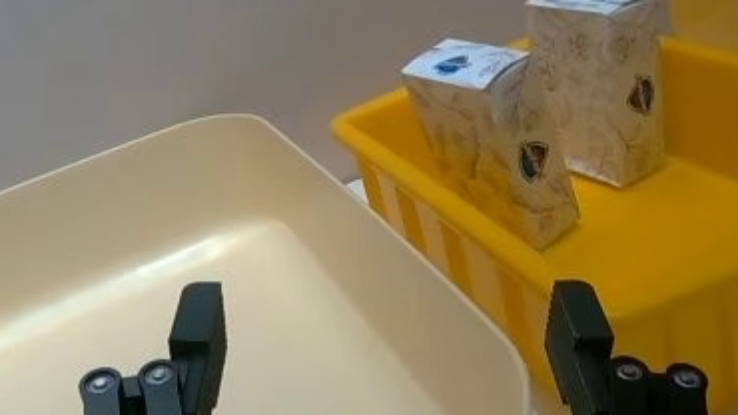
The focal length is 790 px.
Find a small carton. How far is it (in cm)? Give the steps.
Pixel: (475, 94)
Endpoints: (455, 40), (537, 246)
Size in pixels = sqrt((537 - 455)**2 + (246 - 40)**2) = 222 px
Actual size ~ 10.8 cm
Distance = focal length * actual size / size in pixels = 790 * 10.8 / 222 = 38.4 cm
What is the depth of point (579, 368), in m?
0.162
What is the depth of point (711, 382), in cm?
27.0
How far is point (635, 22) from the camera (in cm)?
39.3
